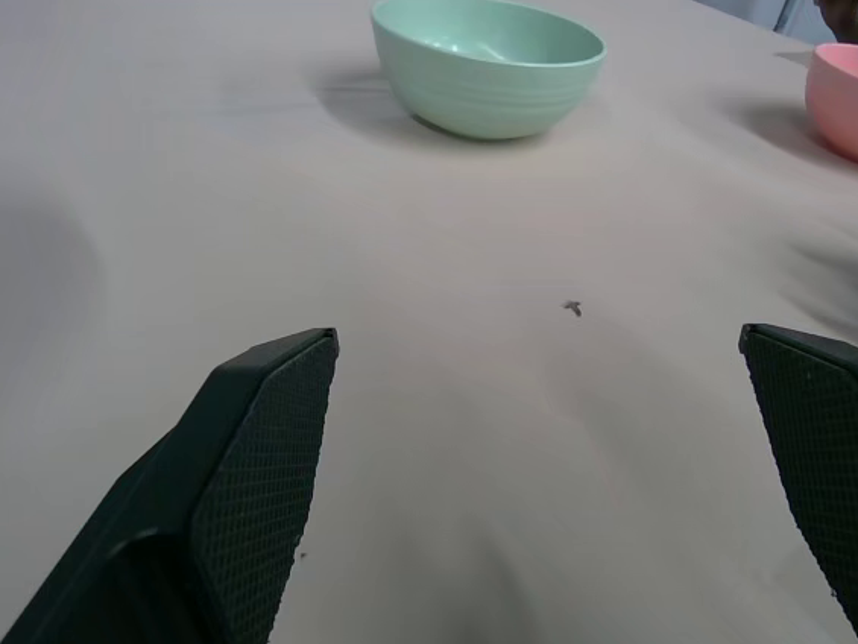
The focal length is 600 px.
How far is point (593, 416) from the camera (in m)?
0.192
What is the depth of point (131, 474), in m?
0.063
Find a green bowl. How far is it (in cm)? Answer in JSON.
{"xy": [483, 67], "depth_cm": 29.0}
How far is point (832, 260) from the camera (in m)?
0.298
